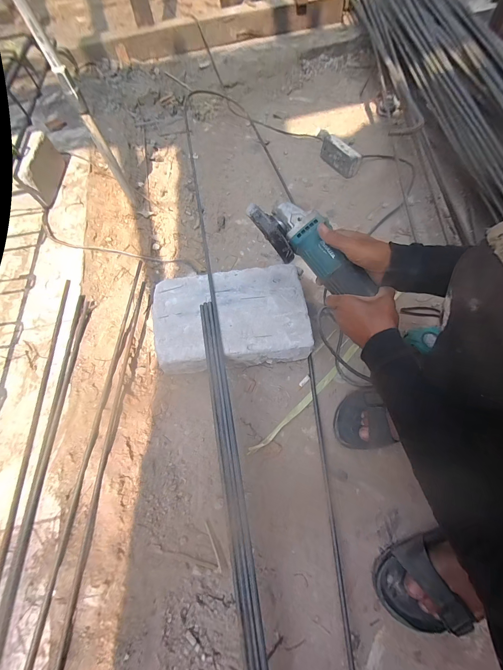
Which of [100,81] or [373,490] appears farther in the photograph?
[100,81]

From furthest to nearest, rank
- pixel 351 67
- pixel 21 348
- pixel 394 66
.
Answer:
pixel 351 67, pixel 394 66, pixel 21 348

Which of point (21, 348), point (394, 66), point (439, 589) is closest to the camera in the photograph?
point (439, 589)

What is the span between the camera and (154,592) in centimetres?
44.3

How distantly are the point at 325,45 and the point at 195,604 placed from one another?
5.650 ft

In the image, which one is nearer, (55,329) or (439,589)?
(439,589)

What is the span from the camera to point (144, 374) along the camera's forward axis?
599 mm

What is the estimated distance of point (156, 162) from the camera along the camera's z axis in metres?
0.940

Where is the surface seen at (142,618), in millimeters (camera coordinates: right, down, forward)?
(-174, 450, 424)

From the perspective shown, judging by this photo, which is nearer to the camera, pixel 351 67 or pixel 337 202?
pixel 337 202

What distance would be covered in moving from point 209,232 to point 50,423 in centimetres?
60.5

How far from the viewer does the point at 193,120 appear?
3.434 feet

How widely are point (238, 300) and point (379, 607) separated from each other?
575mm

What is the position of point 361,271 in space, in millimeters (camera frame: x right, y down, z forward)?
(165, -96, 406)

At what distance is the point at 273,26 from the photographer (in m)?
1.064

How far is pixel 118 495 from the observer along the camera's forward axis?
0.477 metres

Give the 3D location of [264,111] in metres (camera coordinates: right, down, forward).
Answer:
(0.049, -0.830, 1.004)

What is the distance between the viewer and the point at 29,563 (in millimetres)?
437

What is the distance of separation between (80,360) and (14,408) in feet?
0.495

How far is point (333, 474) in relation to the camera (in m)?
0.508

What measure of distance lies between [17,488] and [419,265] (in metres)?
0.758

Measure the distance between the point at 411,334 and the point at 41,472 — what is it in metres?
0.776

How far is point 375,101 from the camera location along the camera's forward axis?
3.078 ft
